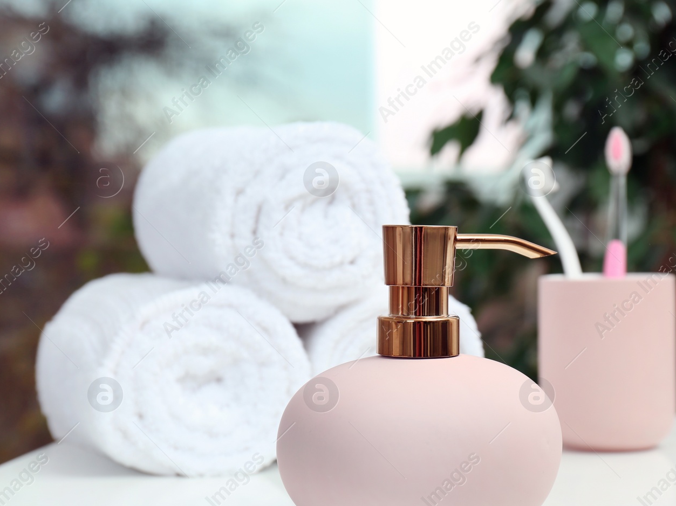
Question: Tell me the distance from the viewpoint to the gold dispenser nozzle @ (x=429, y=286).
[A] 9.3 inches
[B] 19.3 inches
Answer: [B]

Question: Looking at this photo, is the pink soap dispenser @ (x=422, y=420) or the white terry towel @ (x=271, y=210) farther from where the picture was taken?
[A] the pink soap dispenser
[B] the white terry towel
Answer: [B]

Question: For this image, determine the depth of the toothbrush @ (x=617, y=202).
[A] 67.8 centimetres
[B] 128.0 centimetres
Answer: [A]

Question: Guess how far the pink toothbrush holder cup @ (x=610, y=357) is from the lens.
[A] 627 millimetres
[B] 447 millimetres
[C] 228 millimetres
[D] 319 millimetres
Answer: [A]

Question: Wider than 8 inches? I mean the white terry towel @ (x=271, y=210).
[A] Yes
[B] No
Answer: [B]

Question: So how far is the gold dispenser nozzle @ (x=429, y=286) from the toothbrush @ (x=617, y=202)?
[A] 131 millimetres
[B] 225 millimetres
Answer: [B]

